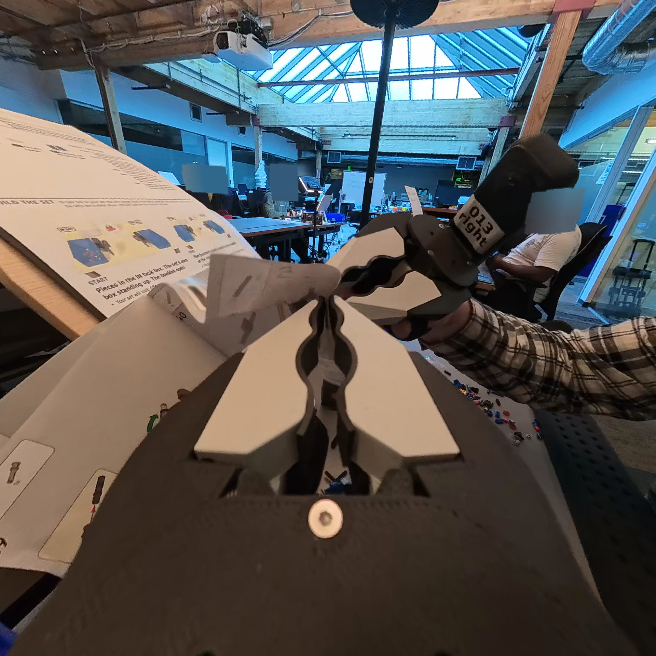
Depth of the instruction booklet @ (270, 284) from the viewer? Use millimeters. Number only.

126

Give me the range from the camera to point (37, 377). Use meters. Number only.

0.167

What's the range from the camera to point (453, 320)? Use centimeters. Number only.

30.0

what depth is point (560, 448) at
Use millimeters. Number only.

446

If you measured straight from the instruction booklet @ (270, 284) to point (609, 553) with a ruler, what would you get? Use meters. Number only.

0.477

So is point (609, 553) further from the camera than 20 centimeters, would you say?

Yes

